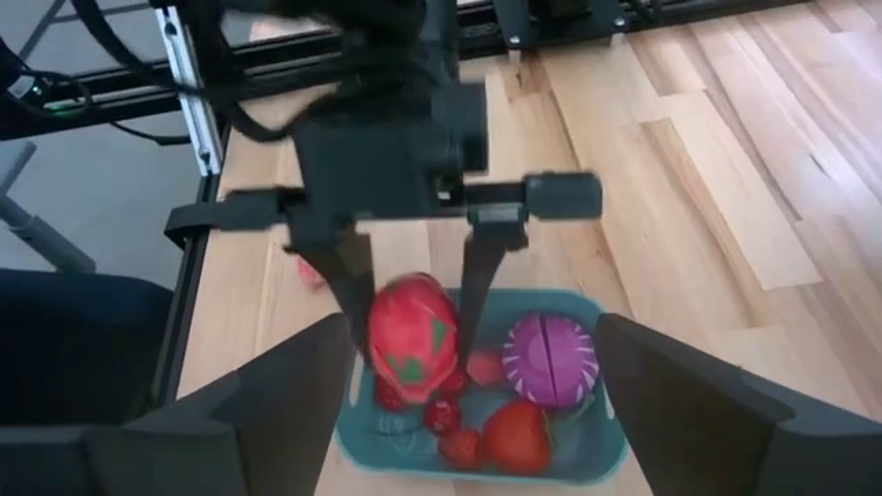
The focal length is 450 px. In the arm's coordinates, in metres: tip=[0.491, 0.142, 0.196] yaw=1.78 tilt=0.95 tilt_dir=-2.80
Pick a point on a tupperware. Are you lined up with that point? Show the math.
Tupperware: pixel (476, 448)
Spot straight below the gripper: (510, 447)
Gap right in the picture ≈ -0.020 m
Gap up in the picture ≈ 0.001 m
Picture right, in the arm's axes = (cos(yaw), sin(yaw)) = (cos(1.78), sin(1.78)) = (-0.208, 0.978)
Picture up, in the arm's axes = (-sin(yaw), cos(yaw)) = (-0.978, -0.208)
Move = gap right · picture right + gap up · picture up = -0.020 · (-0.208, 0.978) + 0.001 · (-0.978, -0.208) = (0.003, -0.020) m
Goal = tip + move = (0.491, 0.142) + (0.003, -0.020) = (0.494, 0.122) m
Length of the move = √(0.003² + (-0.020)²) = 0.02022 m
Lined up (within 0.02 m)? 0.02022 ≥ 0.02, so no
